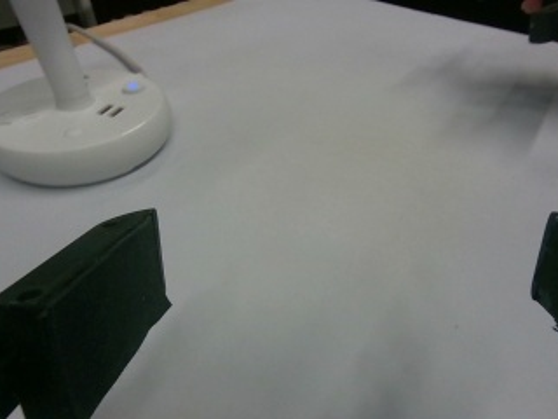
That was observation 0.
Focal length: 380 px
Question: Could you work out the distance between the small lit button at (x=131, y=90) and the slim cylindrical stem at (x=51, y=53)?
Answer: About 53 mm.

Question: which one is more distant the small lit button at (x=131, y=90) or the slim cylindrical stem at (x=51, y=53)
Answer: The small lit button.

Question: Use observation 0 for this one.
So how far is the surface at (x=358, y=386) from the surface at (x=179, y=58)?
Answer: About 364 mm.

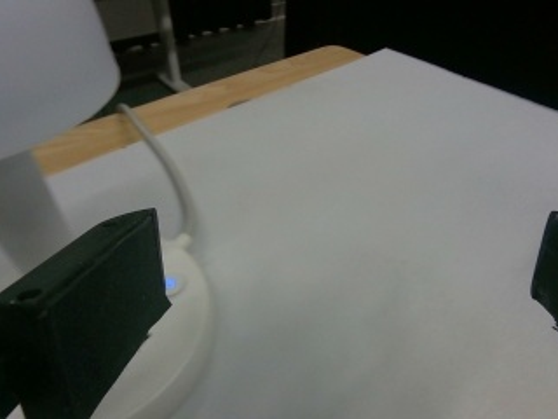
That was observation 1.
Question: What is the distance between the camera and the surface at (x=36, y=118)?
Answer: About 97 mm.

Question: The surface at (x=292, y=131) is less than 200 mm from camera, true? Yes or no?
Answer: No.

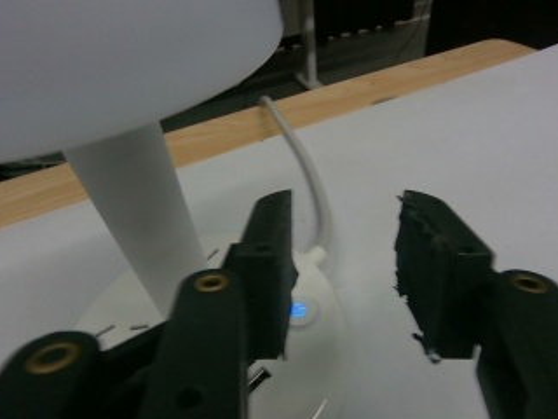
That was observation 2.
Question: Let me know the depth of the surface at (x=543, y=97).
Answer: About 332 mm.

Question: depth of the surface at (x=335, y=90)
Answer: About 405 mm.

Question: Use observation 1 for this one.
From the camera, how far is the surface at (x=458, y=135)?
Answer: About 376 mm.

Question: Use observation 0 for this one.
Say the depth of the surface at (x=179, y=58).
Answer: About 401 mm.

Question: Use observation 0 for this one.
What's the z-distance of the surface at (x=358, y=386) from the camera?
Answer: About 154 mm.

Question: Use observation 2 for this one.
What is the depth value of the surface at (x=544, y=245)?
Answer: About 205 mm.

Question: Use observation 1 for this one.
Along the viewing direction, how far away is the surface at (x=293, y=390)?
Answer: About 189 mm.

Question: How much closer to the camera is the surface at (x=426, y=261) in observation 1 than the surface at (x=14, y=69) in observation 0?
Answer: 120 mm.

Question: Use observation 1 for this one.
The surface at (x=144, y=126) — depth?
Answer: About 357 mm.

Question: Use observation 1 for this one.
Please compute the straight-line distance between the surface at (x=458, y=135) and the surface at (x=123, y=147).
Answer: About 328 mm.

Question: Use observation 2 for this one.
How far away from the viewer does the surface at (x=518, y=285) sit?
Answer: About 65 mm.

